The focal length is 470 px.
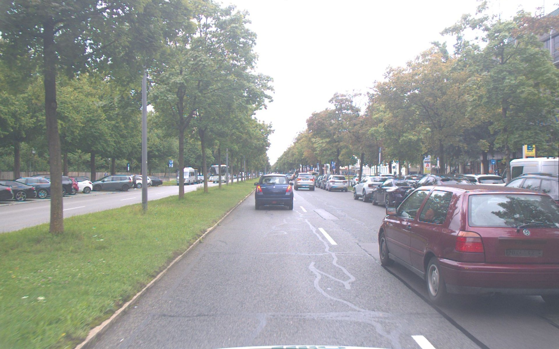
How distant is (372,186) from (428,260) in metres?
21.0

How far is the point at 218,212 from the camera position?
15512mm

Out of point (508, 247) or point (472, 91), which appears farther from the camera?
point (472, 91)

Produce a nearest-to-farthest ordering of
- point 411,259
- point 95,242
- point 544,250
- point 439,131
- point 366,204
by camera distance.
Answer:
point 544,250 < point 411,259 < point 95,242 < point 439,131 < point 366,204

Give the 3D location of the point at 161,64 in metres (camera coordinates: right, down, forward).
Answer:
(-2.72, -2.26, 10.40)

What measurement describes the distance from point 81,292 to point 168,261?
2335mm

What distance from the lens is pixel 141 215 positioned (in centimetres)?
1403

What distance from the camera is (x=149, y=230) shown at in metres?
10.8

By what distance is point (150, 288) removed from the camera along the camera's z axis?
20.1ft

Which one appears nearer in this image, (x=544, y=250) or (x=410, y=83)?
(x=544, y=250)

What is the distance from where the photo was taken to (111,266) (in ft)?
21.3

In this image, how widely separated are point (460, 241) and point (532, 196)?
0.84 m

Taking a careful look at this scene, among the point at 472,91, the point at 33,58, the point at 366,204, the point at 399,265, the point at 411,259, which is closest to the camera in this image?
the point at 411,259

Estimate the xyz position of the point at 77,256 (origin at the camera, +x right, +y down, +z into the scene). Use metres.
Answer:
(-3.34, 1.31, 7.59)

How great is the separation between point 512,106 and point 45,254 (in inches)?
644

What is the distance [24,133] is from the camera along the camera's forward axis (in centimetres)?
3452

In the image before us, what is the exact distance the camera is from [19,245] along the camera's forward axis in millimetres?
8149

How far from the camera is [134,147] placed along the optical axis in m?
58.2

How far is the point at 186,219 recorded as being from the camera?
13468 millimetres

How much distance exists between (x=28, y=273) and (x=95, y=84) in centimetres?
527

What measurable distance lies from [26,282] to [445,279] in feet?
16.4

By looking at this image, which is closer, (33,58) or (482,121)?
(33,58)

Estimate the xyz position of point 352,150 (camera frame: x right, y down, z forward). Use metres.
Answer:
(7.22, -2.16, 49.99)
